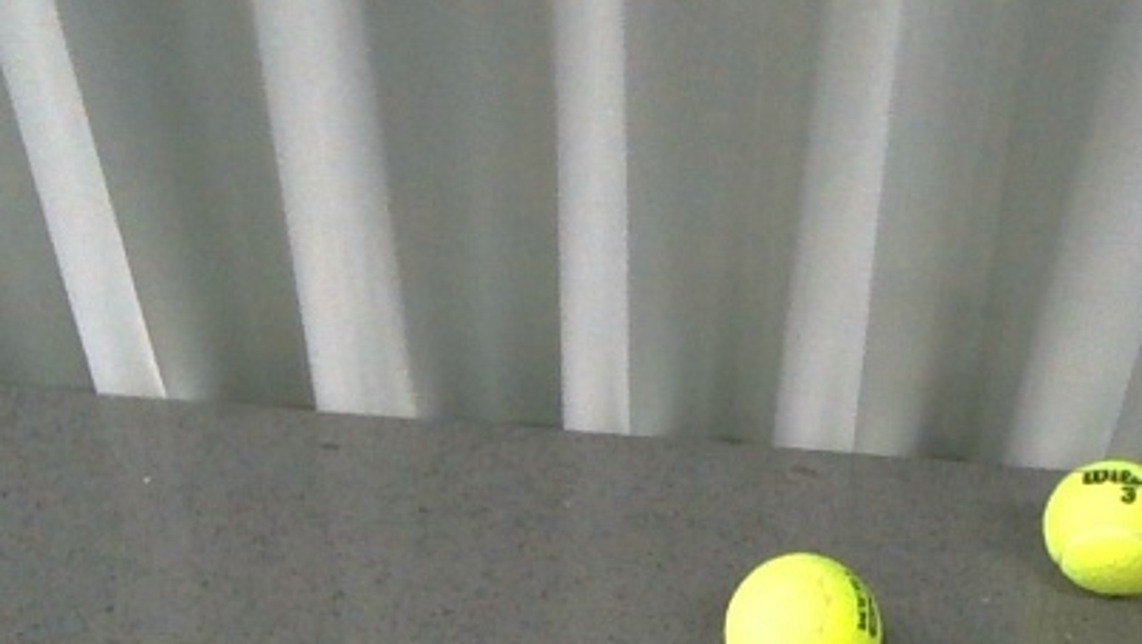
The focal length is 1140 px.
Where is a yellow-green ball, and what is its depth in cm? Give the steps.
Location: (1117, 520)
Edges: (1114, 460), (1114, 594)
Span in pixels = 594 - 460 = 134 px
True span ~ 6.7 cm
Depth = focal length * true span / span in pixels = 1140 * 6.7 / 134 = 57.0 cm
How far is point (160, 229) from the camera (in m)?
0.65
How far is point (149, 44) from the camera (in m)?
0.60
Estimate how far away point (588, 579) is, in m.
0.57
